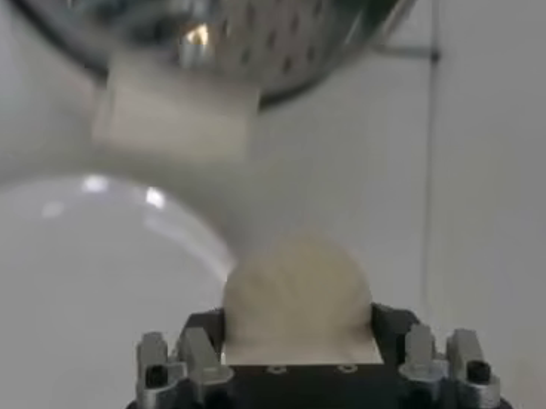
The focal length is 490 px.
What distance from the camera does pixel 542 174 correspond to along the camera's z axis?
45.6 centimetres

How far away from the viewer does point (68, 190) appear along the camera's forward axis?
0.409 metres

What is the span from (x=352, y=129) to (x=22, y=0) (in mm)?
347

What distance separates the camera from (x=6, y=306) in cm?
40.2

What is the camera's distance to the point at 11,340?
402 mm

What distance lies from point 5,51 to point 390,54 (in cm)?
39.4

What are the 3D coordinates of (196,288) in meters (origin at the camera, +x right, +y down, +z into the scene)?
(-0.071, 0.078, 0.455)

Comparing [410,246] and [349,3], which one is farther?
[410,246]

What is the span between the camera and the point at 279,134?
0.505m

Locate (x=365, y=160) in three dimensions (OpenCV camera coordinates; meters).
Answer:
(0.103, -0.048, 0.542)

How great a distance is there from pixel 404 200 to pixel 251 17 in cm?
29.7

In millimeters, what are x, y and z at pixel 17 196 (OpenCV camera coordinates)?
(-205, -6, 393)

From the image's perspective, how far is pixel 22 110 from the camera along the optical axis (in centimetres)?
41.9

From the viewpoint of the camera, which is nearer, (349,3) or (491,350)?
(349,3)

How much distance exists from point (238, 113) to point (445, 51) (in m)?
0.409

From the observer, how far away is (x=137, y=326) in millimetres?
440

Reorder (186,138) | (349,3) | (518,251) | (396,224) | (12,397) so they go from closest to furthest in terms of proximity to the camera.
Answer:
(186,138)
(349,3)
(12,397)
(518,251)
(396,224)

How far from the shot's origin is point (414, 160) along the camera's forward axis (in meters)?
0.567

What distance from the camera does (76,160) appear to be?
1.419ft

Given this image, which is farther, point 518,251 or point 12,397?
point 518,251

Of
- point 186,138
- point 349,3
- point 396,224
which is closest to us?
point 186,138

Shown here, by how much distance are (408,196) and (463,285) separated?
11.5 cm

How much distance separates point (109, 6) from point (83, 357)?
28.8 centimetres
